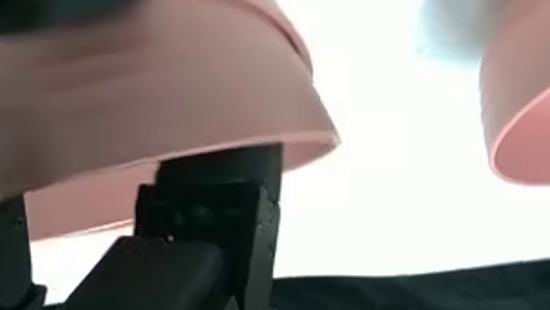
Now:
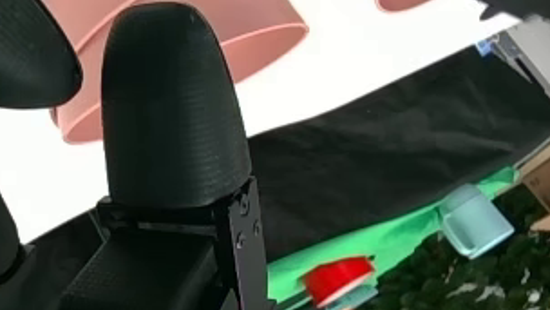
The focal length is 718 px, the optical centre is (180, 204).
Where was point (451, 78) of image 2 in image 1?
out of view
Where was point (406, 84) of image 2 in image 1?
[518, 270]
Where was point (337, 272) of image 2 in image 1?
out of view
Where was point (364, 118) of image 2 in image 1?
[456, 293]
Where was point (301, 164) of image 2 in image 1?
out of view
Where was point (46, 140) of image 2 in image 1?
out of view
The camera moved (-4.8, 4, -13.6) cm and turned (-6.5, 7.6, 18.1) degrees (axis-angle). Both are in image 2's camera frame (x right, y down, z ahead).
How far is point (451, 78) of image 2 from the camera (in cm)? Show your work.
In image 1: out of view, so can't triangulate
Depth ≈ 104.9 cm
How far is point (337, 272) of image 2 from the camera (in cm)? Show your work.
In image 1: out of view, so can't triangulate
Depth ≈ 101.5 cm
